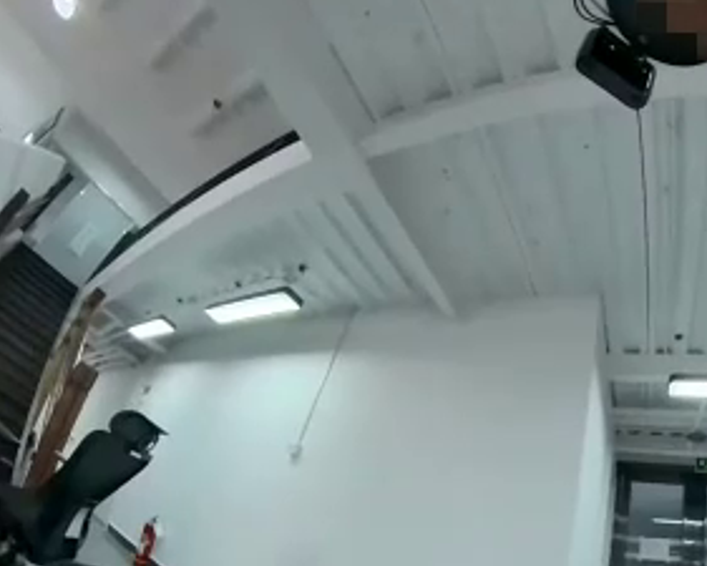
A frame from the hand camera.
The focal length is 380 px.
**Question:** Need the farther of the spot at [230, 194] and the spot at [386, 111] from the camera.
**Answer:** the spot at [230, 194]

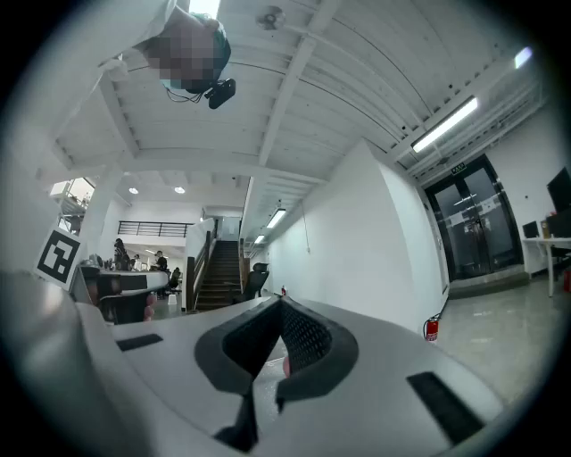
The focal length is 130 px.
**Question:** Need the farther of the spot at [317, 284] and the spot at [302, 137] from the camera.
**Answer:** the spot at [317, 284]

